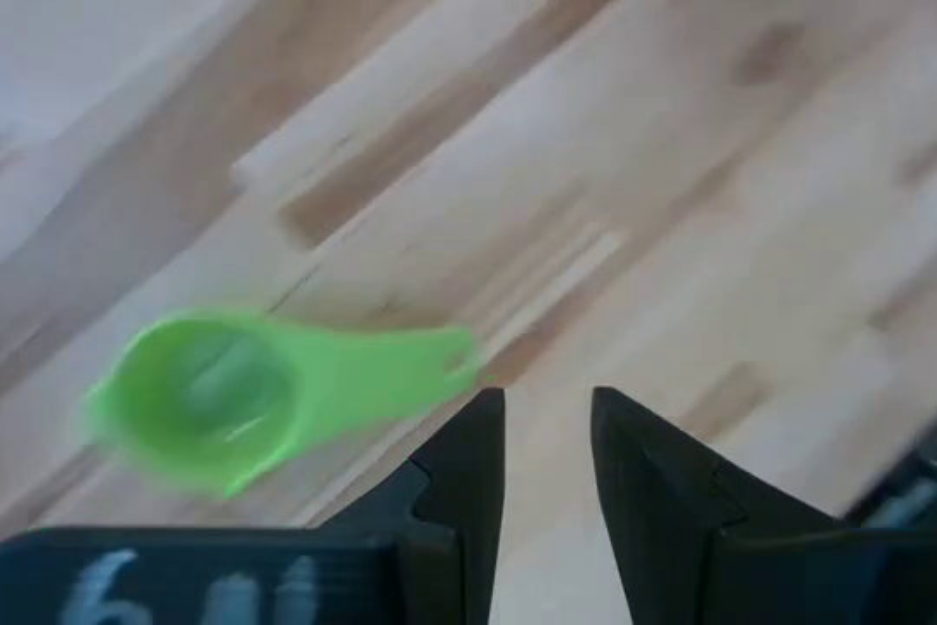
from the fingertips, is the green cup at (235, 388) under 30 cm away

yes

